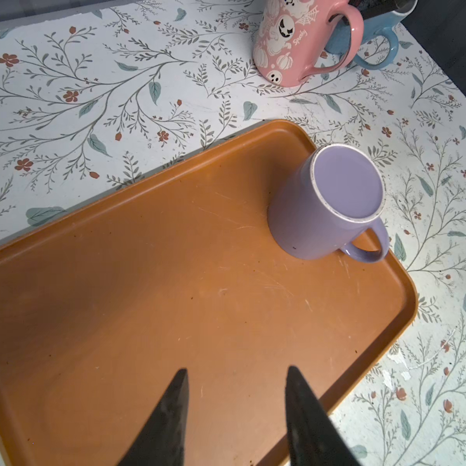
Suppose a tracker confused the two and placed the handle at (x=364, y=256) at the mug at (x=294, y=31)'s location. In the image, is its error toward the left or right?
Left.
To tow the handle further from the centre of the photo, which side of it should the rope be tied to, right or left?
Right.
